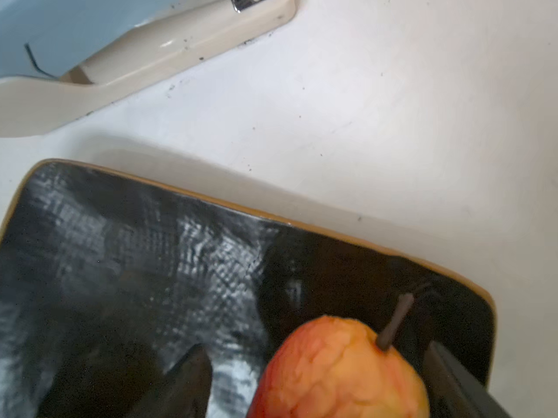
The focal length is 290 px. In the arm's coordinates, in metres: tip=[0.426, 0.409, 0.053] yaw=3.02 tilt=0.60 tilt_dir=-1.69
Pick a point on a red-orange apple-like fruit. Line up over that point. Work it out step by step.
Red-orange apple-like fruit: pixel (341, 406)
Spot straight below the gripper: (313, 360)
Error right in the image ≈ 0.008 m
Error up in the image ≈ -0.004 m
Image right, in the arm's axes = (cos(yaw), sin(yaw)) = (cos(3.02), sin(3.02)) = (-0.993, 0.121)
Image up, in the arm's axes = (-sin(yaw), cos(yaw)) = (-0.121, -0.993)
Move = error right * image right + error up * image up = 0.008 * (-0.993, 0.121) + (-0.004) * (-0.121, -0.993) = (-0.007, 0.005) m
New position = tip + move = (0.426, 0.409) + (-0.007, 0.005) = (0.419, 0.414) m
Length of the move = sqrt((-0.007)^2 + 0.005^2) = 0.009 m
Lined up before the move (within 0.02 m)? 0.009 < 0.02, so yes
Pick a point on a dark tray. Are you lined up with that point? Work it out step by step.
Dark tray: pixel (135, 270)
Spot straight below the gripper: (313, 360)
Error right in the image ≈ -0.073 m
Error up in the image ≈ 0.023 m
Image right, in the arm's axes = (cos(yaw), sin(yaw)) = (cos(3.02), sin(3.02)) = (-0.993, 0.121)
Image up, in the arm's axes = (-sin(yaw), cos(yaw)) = (-0.121, -0.993)
Move = error right * image right + error up * image up = -0.073 * (-0.993, 0.121) + 0.023 * (-0.121, -0.993) = (0.070, -0.032) m
New position = tip + move = (0.426, 0.409) + (0.070, -0.032) = (0.496, 0.377) m
Length of the move = sqrt(0.070^2 + (-0.032)^2) = 0.077 m
Lined up (within 0.02 m)? 0.077 >= 0.02, so no
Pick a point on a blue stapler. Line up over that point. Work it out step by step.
Blue stapler: pixel (40, 28)
Spot straight below the gripper: (313, 360)
Error right in the image ≈ -0.093 m
Error up in the image ≈ 0.103 m
Image right, in the arm's axes = (cos(yaw), sin(yaw)) = (cos(3.02), sin(3.02)) = (-0.993, 0.121)
Image up, in the arm's axes = (-sin(yaw), cos(yaw)) = (-0.121, -0.993)
Move = error right * image right + error up * image up = -0.093 * (-0.993, 0.121) + 0.103 * (-0.121, -0.993) = (0.080, -0.114) m
New position = tip + move = (0.426, 0.409) + (0.080, -0.114) = (0.506, 0.295) m
Length of the move = sqrt(0.080^2 + (-0.114)^2) = 0.139 m
Lined up before the move (within 0.02 m)? 0.139 >= 0.02, so no
